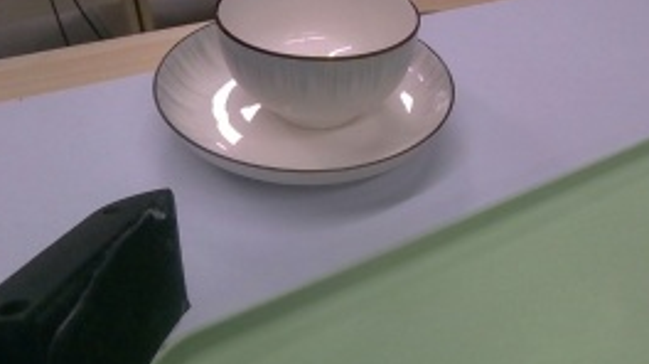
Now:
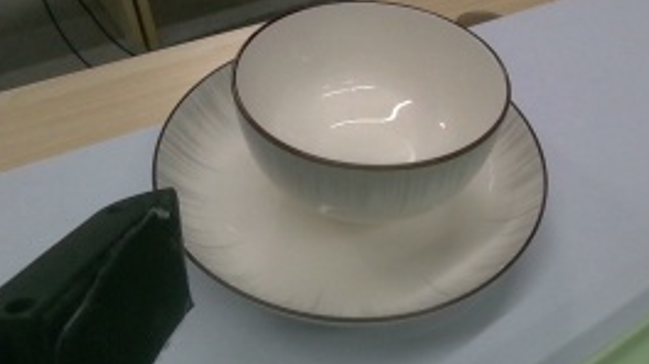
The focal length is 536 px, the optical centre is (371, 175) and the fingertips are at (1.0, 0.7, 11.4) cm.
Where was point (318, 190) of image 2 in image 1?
[272, 81]
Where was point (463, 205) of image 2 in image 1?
[392, 123]
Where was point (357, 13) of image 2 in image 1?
out of view
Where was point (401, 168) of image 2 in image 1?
[331, 60]
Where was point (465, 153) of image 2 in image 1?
[380, 55]
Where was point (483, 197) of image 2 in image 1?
[407, 118]
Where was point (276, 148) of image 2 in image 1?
[241, 47]
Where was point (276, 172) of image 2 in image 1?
[244, 72]
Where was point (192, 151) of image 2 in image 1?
[185, 80]
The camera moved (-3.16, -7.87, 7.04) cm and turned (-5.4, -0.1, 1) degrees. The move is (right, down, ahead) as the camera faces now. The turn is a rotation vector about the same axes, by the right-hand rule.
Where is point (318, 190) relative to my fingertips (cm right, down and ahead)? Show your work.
Same point in image 1: (272, 81)
Lens distortion: small
Without the rotation = (272, 81) rotated by (5.4, 0.1, -1) degrees = (269, 30)
Shift in y = 30 − 190 = -160 px
Pixels from centre = 30 − 175 = -145 px
Depth = (focal length × move down − pixels from centre × move ahead) / shift = (536 × (-7.87) − (-145) × 7.04) / (-160) = (-4218.32 − (-1020.8)) / (-160) = -3197.52 / (-160) = 20.0 cm
Right of the camera = (x − centre x) × depth / focal length = (318 − 371) × 20.0 / 536 = -2.0 cm
Down from the camera = (y − centre y) × depth / focal length = (190 − 175) × 20.0 / 536 = 0.6 cm
From the fingertips = (right, down, depth) − fingertips = (-2.0, 0.6, 20.0) − (1.0, 0.7, 11.4) = (-3.0, -0.1, 8.6) cm
Between the fingers? no
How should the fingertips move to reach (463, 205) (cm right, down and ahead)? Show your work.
Same point in image 1: (392, 123)
Lens distortion: small
Without the rotation = (392, 123) rotated by (5.4, 0.1, -1) degrees = (392, 71)
Shift in y = 71 − 205 = -134 px
Pixels from centre = 71 − 175 = -104 px
Depth = (focal length × move down − pixels from centre × move ahead) / shift = (536 × (-7.87) − (-104) × 7.04) / (-134) = (-4218.32 − (-732.16)) / (-134) = -3486.16 / (-134) = 26.0 cm
Right of the camera = (x − centre x) × depth / focal length = (463 − 371) × 26.0 / 536 = 4.5 cm
Down from the camera = (y − centre y) × depth / focal length = (205 − 175) × 26.0 / 536 = 1.5 cm
From the fingertips = (right, down, depth) − fingertips = (4.5, 1.5, 26.0) − (1.0, 0.7, 11.4) = (3.5, 0.8, 14.6) cm
Between the fingers? no
